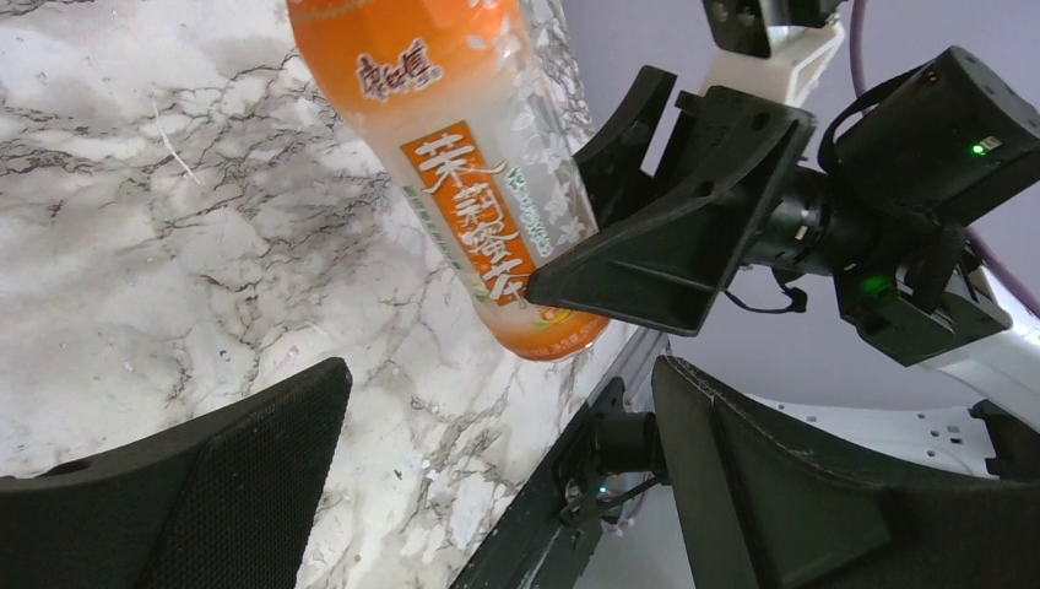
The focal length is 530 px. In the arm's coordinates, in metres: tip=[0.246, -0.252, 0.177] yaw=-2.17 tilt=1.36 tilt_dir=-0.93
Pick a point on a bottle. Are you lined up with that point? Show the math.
Bottle: pixel (423, 64)
Spot straight below the gripper: (188, 406)
Error right in the picture ≈ -0.036 m (measured in the arm's xy plane; from this camera angle, the point appears right of the landing spot)
Error up in the picture ≈ 0.077 m
Picture right, in the arm's axes = (cos(yaw), sin(yaw)) = (cos(-2.17), sin(-2.17)) = (-0.564, -0.826)
Picture up, in the arm's axes = (-sin(yaw), cos(yaw)) = (0.826, -0.564)
Move = error right × picture right + error up × picture up = -0.036 × (-0.564, -0.826) + 0.077 × (0.826, -0.564) = (0.084, -0.014) m
New position = tip + move = (0.246, -0.252) + (0.084, -0.014) = (0.330, -0.266) m
Distance to move = √(0.084² + (-0.014)²) = 0.085 m
Lined up (within 0.02 m)? 0.085 ≥ 0.02, so no
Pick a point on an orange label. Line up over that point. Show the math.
Orange label: pixel (456, 174)
Spot straight below the gripper: (188, 406)
Error right in the picture ≈ -0.005 m (measured in the arm's xy plane; from this camera angle, the point appears right of the landing spot)
Error up in the picture ≈ 0.063 m
Picture right, in the arm's axes = (cos(yaw), sin(yaw)) = (cos(-2.17), sin(-2.17)) = (-0.564, -0.826)
Picture up, in the arm's axes = (-sin(yaw), cos(yaw)) = (0.826, -0.564)
Move = error right × picture right + error up × picture up = -0.005 × (-0.564, -0.826) + 0.063 × (0.826, -0.564) = (0.055, -0.031) m
New position = tip + move = (0.246, -0.252) + (0.055, -0.031) = (0.301, -0.283) m
Distance to move = √(0.055² + (-0.031)²) = 0.063 m
Lined up already (within 0.02 m)? 0.063 ≥ 0.02, so no
